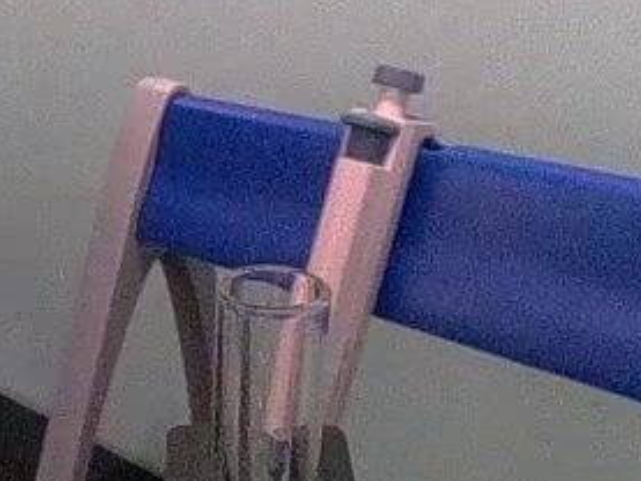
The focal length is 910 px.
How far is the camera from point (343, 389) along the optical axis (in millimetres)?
331

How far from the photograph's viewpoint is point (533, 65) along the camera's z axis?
1.375 feet

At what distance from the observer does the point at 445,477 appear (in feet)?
1.59

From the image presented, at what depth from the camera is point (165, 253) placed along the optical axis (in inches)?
17.28

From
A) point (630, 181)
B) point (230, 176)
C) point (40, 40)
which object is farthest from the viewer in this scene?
point (40, 40)

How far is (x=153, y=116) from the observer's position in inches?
15.61

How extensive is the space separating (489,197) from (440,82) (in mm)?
135

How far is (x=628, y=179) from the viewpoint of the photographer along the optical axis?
1.001 ft

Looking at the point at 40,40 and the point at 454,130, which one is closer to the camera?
the point at 454,130

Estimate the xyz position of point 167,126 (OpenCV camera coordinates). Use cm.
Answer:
(-6.8, -5.1, 39.7)

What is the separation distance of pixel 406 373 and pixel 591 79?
175 mm

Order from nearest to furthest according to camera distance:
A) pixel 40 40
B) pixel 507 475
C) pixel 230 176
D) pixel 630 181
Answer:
pixel 630 181 → pixel 230 176 → pixel 507 475 → pixel 40 40

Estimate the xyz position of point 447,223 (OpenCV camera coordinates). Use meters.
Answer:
(0.044, -0.007, 0.331)

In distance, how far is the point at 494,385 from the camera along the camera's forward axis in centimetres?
46.2

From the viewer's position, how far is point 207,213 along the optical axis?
0.38m

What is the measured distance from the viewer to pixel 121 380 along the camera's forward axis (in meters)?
0.60

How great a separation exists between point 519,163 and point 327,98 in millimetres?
176

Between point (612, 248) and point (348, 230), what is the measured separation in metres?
0.08

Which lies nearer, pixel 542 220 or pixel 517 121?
pixel 542 220

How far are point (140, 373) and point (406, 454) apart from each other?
18.9 cm

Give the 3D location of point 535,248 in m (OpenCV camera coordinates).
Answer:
(0.071, 0.002, 0.315)

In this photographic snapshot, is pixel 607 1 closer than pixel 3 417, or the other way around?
pixel 607 1

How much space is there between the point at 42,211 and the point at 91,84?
104 mm
